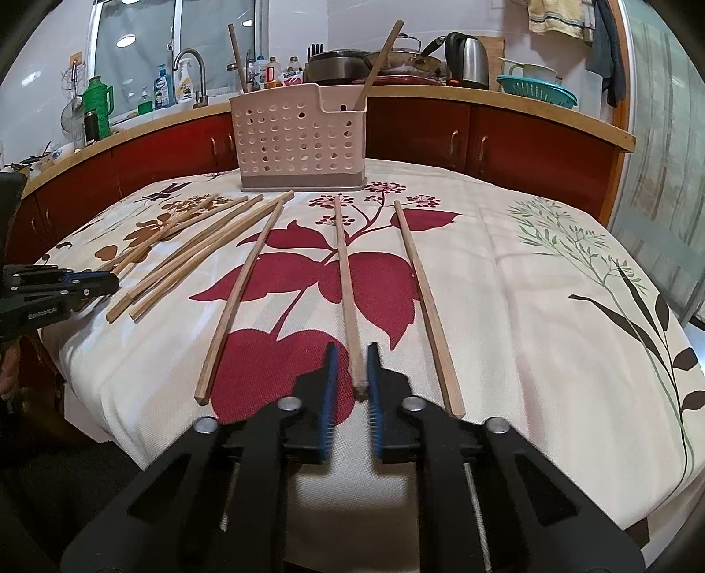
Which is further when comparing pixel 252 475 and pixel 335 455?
pixel 335 455

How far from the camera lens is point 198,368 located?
0.403ft

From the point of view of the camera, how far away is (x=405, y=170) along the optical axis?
470mm

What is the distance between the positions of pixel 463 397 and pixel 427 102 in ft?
2.448

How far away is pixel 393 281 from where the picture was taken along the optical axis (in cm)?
18.2

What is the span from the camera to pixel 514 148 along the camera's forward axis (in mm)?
504

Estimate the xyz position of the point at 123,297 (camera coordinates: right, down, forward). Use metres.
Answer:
(-0.185, 0.011, 0.160)

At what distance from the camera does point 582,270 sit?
7.70 inches

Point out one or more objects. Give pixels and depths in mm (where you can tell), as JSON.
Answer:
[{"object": "teal colander", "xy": [537, 90], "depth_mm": 535}, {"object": "pink perforated utensil holder", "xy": [301, 141], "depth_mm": 307}, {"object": "kettle", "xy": [466, 61]}]

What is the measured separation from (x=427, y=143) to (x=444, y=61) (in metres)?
0.554

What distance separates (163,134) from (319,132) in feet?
2.412

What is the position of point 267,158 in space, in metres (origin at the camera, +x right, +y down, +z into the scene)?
(-0.118, -0.171, 0.332)

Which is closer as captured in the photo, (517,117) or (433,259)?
(433,259)

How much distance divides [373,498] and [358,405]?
0.143 ft

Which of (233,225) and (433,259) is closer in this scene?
(433,259)

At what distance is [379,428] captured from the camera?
0.073 meters

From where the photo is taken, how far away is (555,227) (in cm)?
27.1

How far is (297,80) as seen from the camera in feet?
3.520
